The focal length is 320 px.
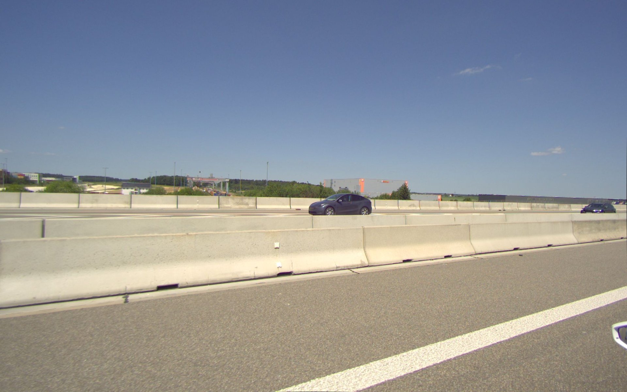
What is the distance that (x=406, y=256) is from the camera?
300 inches

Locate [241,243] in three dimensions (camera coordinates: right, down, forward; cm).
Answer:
(-133, 78, 577)

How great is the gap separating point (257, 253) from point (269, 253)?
0.24m

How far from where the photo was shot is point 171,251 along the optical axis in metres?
5.20

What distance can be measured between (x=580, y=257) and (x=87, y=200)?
1187 inches

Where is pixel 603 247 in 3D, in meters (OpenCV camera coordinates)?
(9.16, 1.51, 10.22)

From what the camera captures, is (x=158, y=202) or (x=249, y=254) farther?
(x=158, y=202)

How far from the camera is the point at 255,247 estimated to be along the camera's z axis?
5.89 meters

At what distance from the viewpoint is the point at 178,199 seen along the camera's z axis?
28182mm

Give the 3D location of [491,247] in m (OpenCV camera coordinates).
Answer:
(5.08, 1.35, 9.31)

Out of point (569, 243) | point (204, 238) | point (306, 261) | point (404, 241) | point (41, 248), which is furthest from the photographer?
point (569, 243)

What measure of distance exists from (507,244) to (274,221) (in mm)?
7028

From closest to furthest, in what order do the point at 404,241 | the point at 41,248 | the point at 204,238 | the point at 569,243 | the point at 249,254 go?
the point at 41,248 < the point at 204,238 < the point at 249,254 < the point at 404,241 < the point at 569,243

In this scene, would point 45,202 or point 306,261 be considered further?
point 45,202

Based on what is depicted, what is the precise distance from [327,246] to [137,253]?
3450 mm

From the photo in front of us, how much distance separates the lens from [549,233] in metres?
11.3

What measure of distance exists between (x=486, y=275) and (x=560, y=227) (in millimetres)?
7866

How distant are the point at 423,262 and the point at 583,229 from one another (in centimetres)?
964

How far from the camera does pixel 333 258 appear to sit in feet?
21.7

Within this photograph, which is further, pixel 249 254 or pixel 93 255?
pixel 249 254

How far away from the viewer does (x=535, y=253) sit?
355 inches

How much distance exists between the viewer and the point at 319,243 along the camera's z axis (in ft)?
21.6

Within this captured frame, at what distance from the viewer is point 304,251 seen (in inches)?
251
